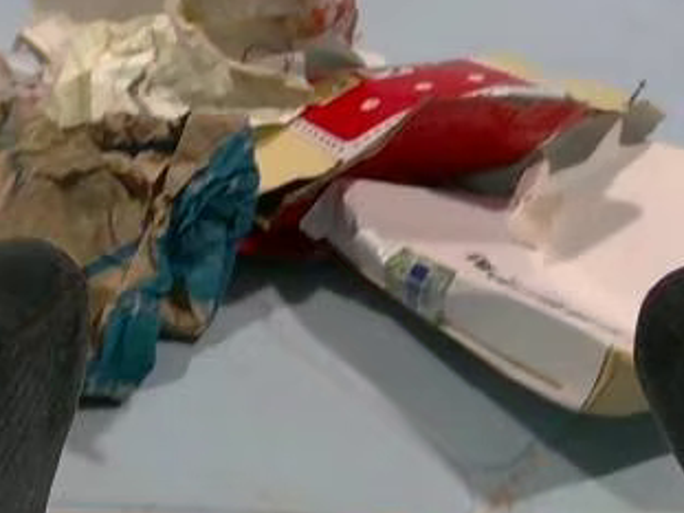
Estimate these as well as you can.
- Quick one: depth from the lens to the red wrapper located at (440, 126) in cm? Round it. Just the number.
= 27
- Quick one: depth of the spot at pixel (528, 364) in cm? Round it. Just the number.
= 20
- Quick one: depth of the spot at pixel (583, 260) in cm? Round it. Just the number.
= 28
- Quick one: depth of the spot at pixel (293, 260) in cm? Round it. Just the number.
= 27
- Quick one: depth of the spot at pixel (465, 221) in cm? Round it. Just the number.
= 27
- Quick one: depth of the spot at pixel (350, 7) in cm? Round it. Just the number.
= 33
